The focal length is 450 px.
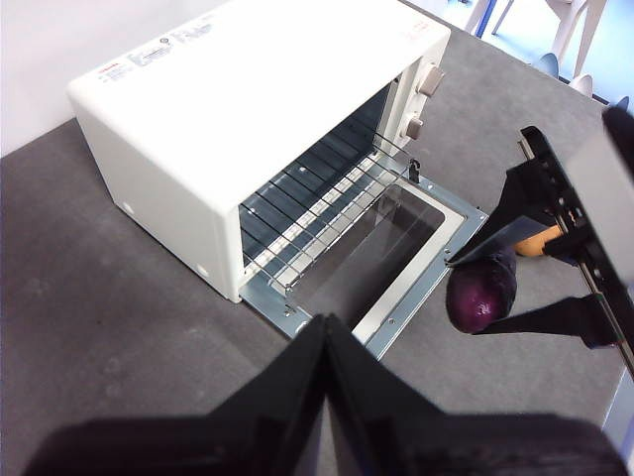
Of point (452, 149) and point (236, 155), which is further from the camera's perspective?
point (452, 149)

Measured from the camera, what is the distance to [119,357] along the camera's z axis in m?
0.479

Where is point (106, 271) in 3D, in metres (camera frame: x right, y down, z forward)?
(-0.256, 0.038, 0.530)

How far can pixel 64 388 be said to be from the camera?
0.457m

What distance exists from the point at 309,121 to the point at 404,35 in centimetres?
17.8

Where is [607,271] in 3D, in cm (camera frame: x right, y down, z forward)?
(15.6, 1.8, 24.9)

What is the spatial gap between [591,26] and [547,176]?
2055 mm

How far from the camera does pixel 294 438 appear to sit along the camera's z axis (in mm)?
81

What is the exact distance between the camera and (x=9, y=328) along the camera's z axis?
48.3cm

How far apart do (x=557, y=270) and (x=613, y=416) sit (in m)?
0.183

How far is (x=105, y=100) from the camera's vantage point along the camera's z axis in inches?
15.54

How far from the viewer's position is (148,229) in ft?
1.733

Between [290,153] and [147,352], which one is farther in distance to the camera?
[147,352]

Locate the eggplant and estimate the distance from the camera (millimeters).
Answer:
[482,292], 306 millimeters

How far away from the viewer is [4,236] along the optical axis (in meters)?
0.542

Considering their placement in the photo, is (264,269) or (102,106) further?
(264,269)

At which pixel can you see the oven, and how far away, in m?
(219, 89), 0.416 m

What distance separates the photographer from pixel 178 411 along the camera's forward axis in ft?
1.498

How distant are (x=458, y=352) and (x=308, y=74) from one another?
1.139ft
